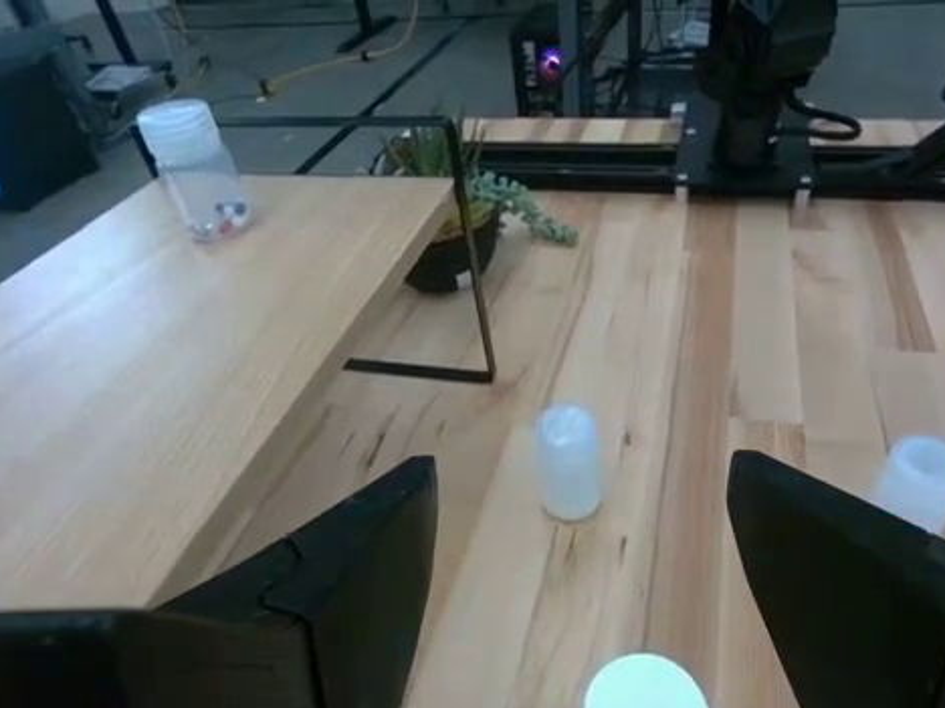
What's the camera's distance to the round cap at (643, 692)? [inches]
8.1

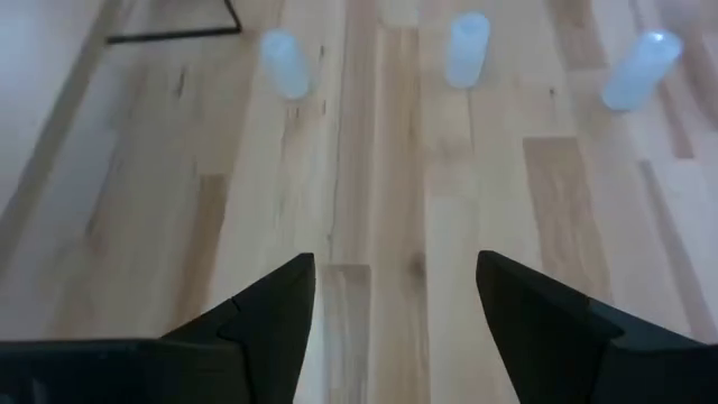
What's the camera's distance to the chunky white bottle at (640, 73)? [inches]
11.3

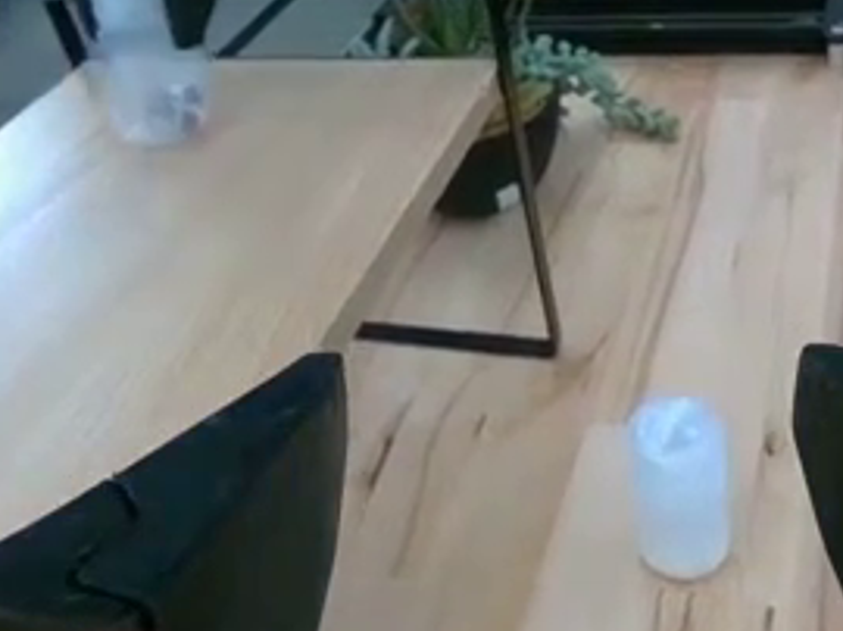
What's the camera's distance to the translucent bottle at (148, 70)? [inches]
13.9

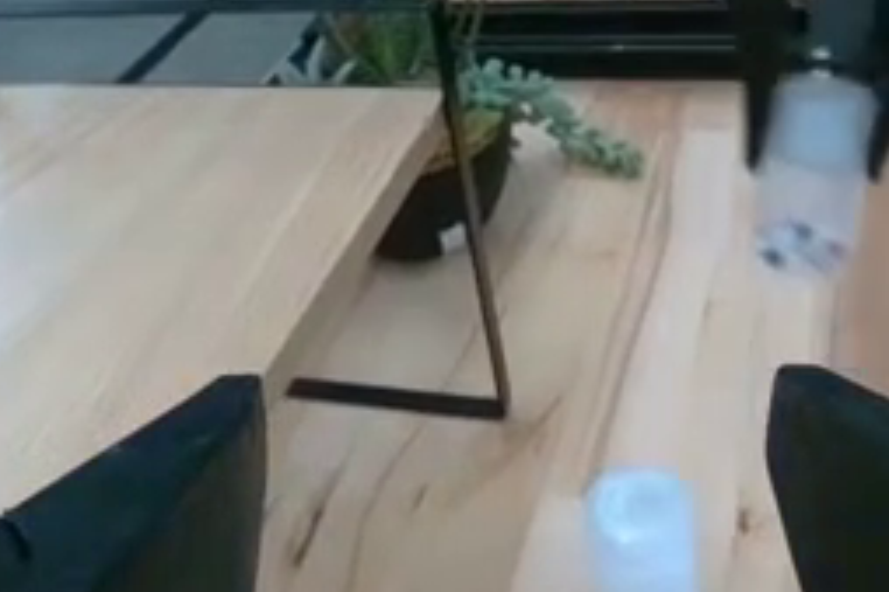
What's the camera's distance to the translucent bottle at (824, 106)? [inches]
13.8

